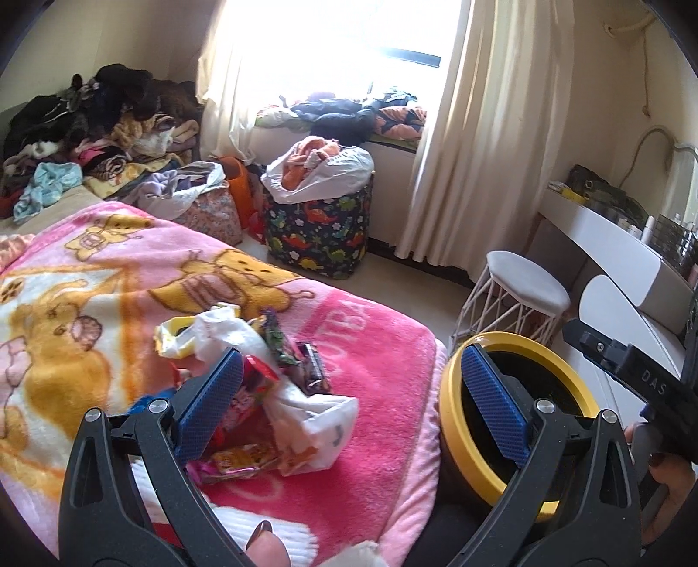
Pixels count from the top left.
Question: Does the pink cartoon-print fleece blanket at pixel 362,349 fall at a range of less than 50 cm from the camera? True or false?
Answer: True.

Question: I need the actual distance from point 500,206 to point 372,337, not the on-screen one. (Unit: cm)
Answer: Roughly 114.0 cm.

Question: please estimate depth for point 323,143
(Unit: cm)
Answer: Roughly 108.0 cm.

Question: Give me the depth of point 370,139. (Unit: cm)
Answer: Roughly 130.6 cm.

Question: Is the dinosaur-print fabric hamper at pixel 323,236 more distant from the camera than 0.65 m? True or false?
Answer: True.

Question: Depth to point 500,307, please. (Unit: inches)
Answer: Roughly 40.6 in.

